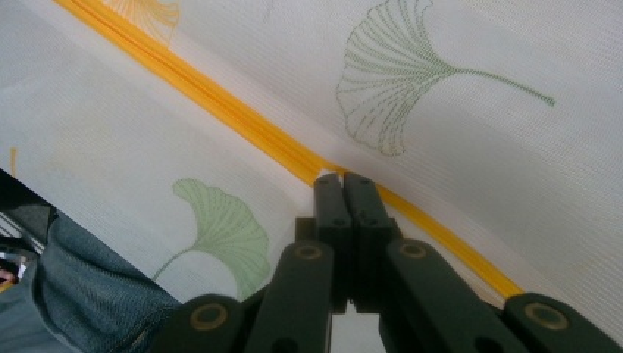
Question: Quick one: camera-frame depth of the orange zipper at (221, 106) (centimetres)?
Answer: 12.3

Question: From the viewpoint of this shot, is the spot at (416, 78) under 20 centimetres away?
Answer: yes

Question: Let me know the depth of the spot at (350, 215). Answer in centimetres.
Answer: 8.1

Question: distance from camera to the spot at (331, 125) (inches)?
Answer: 4.5

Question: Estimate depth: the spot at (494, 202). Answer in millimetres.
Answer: 105

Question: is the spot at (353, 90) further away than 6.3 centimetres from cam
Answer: yes

